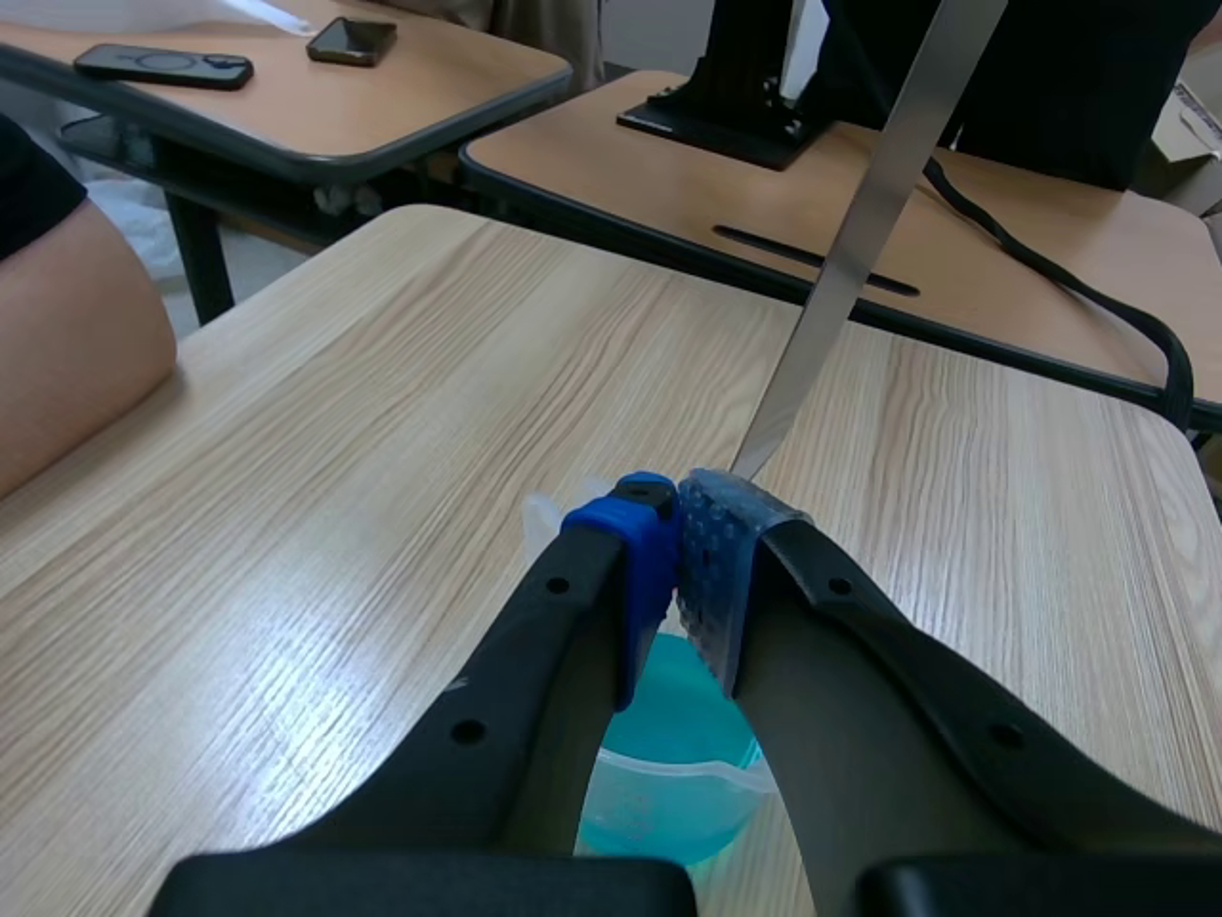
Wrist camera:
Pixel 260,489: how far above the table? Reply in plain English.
Measured up from the table, pixel 260,489 is at 0.0 inches.
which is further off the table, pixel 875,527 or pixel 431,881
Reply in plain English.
The one that's higher is pixel 431,881.
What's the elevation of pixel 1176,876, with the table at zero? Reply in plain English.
Relative to the table, the height of pixel 1176,876 is 9.1 inches.
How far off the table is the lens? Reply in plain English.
The lens's height over the table is 10.8 inches.
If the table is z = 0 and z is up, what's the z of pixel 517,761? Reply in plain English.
Relative to the table, the height of pixel 517,761 is 8.4 inches.
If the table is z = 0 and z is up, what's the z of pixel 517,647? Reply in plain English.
Measured up from the table, pixel 517,647 is at 8.2 inches.
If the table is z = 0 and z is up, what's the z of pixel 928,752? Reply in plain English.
Relative to the table, the height of pixel 928,752 is 8.5 inches.
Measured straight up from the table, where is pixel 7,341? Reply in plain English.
Relative to the table, the height of pixel 7,341 is 2.5 inches.
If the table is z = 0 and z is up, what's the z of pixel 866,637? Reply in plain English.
Measured up from the table, pixel 866,637 is at 8.5 inches.
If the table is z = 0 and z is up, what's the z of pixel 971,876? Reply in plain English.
Relative to the table, the height of pixel 971,876 is 9.1 inches.
